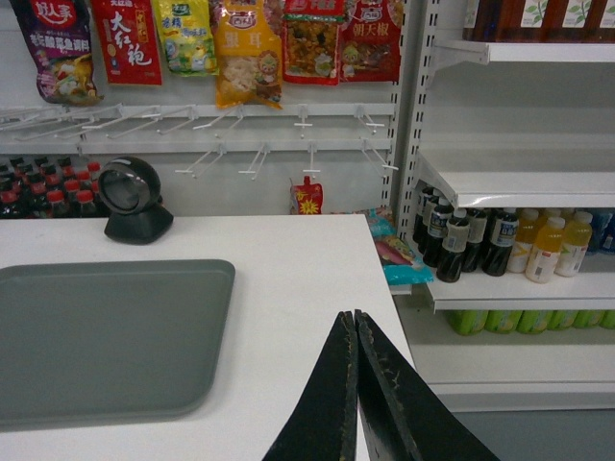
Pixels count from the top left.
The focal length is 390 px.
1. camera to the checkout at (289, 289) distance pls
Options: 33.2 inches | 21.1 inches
21.1 inches
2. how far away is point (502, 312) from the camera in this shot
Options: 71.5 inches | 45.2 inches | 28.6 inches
45.2 inches
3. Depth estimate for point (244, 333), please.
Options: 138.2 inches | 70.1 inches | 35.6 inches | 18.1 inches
18.1 inches
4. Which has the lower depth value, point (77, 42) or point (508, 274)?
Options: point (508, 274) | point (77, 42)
point (77, 42)
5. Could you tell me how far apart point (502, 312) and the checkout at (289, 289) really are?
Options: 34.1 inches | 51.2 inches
34.1 inches
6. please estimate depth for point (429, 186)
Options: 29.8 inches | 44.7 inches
44.7 inches
